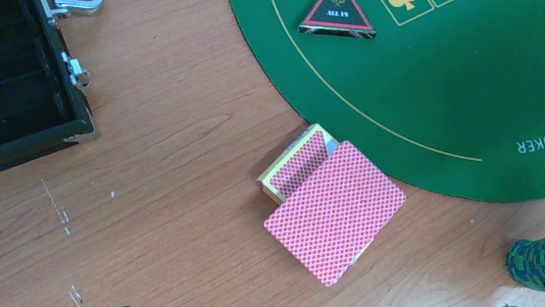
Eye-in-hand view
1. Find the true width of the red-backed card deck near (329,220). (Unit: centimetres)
about 8.8cm
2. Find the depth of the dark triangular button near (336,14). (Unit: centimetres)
about 32.9cm
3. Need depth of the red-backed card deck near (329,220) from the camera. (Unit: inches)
about 10.7in
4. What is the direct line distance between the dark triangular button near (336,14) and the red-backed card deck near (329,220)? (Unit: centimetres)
about 18.3cm
